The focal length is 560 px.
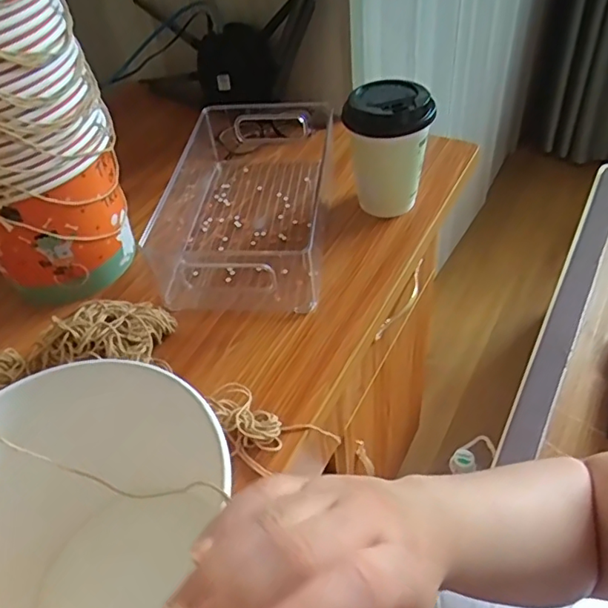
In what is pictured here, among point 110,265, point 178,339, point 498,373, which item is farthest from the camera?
point 498,373

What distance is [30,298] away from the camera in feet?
1.777

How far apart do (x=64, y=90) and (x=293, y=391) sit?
29.8cm

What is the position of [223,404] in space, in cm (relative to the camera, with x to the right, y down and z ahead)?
(-6.3, 7.8, 43.2)

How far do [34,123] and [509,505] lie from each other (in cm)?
42.8

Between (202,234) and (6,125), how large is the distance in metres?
0.225

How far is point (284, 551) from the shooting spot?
18.2cm

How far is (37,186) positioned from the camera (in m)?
0.447

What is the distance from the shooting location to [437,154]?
69.1cm

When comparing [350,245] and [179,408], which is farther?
[350,245]

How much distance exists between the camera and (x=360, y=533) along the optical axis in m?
0.203

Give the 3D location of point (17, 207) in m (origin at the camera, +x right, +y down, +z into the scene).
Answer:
(-0.231, -0.078, 0.449)

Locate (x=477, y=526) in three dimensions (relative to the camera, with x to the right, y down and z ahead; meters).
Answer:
(0.095, 0.122, 0.304)

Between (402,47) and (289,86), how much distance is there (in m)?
0.251

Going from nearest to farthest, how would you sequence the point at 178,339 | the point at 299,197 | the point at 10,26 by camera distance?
1. the point at 10,26
2. the point at 178,339
3. the point at 299,197

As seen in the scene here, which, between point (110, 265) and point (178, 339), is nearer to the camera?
point (178, 339)

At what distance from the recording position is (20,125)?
41.0cm

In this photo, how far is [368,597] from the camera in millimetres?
170

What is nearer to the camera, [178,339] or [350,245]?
[178,339]

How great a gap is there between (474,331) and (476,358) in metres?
0.075

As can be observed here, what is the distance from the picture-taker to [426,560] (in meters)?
0.219

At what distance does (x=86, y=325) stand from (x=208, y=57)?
18.09 inches

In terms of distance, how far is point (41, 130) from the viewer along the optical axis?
42.5 centimetres
